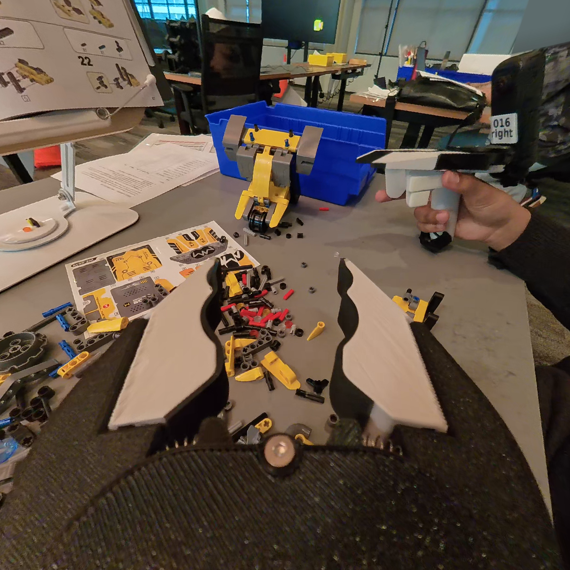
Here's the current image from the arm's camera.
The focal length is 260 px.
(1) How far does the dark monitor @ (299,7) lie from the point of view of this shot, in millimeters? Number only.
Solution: 4529
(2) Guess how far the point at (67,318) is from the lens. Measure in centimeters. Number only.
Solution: 24.9
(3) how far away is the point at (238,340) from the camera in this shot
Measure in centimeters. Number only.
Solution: 23.4
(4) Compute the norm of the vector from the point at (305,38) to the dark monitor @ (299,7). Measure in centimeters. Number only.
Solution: 41.3
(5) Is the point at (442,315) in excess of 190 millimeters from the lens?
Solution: Yes.
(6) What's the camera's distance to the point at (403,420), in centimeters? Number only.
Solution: 6.2
